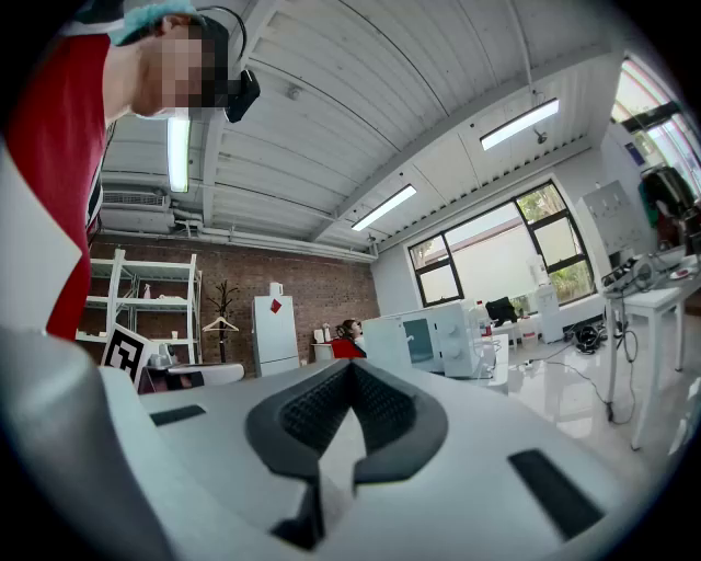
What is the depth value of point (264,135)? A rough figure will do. 1.3 m
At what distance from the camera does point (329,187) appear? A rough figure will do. 2.2 m
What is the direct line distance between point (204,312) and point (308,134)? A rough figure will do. 2.7 m
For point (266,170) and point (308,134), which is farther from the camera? Point (266,170)
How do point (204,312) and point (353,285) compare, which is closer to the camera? Point (204,312)
